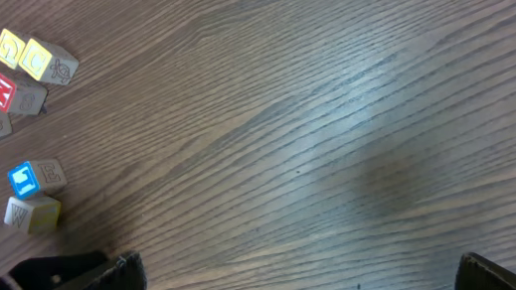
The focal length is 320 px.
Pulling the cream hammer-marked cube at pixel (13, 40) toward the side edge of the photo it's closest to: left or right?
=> left
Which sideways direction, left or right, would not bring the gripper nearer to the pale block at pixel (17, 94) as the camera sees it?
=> right
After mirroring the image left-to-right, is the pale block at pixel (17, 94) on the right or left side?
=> right
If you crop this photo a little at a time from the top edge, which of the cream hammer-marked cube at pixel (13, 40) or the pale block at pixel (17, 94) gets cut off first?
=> the cream hammer-marked cube
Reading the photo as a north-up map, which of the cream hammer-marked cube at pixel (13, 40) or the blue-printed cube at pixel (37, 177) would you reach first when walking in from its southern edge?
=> the blue-printed cube
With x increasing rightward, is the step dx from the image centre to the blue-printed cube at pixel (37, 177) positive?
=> no
